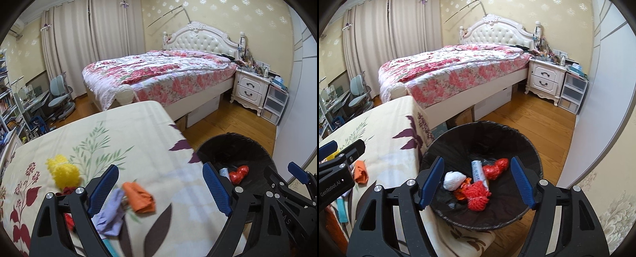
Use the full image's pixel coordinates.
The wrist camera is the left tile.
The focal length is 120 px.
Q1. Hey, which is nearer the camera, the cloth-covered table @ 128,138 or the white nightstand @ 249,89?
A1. Going with the cloth-covered table.

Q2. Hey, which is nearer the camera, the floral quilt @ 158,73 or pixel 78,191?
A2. Going with pixel 78,191.

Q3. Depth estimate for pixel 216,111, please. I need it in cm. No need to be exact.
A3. Approximately 146 centimeters.

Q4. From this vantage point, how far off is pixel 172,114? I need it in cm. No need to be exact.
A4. Pixel 172,114 sits about 90 centimeters away.

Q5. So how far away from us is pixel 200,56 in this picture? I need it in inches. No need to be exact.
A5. Estimated at 56 inches.

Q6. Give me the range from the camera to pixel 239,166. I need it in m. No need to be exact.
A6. Roughly 0.34 meters from the viewpoint.

